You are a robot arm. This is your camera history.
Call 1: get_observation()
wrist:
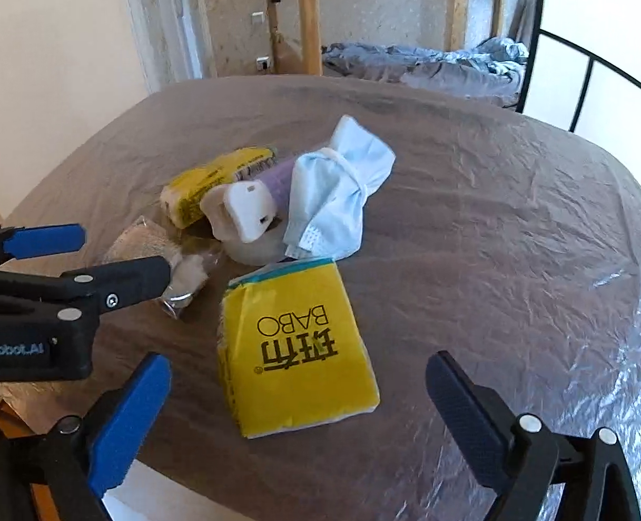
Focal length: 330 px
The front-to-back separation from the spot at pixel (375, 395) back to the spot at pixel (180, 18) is 793 millimeters.
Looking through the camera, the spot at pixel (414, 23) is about 2134 millimeters away.
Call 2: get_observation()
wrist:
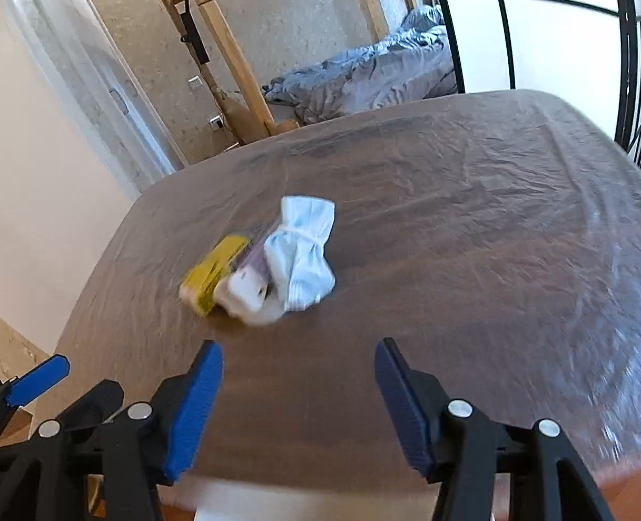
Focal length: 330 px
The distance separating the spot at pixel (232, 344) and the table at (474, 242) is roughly 202 millimeters.
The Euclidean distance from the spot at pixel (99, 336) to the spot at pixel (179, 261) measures 132 millimeters.
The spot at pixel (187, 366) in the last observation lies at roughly 237 millimeters from the camera.
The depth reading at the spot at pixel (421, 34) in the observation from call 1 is 2214 millimeters.
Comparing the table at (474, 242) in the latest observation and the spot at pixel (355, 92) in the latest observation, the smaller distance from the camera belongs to the table at (474, 242) in the latest observation.
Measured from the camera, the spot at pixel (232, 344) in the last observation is 239 millimeters away.
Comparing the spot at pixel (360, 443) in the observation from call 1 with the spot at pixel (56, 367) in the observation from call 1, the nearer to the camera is the spot at pixel (56, 367) in the observation from call 1.
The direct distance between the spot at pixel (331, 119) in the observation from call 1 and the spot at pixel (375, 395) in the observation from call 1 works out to 262 millimeters.
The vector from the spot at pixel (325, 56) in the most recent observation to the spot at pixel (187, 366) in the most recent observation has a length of 2884 millimeters.
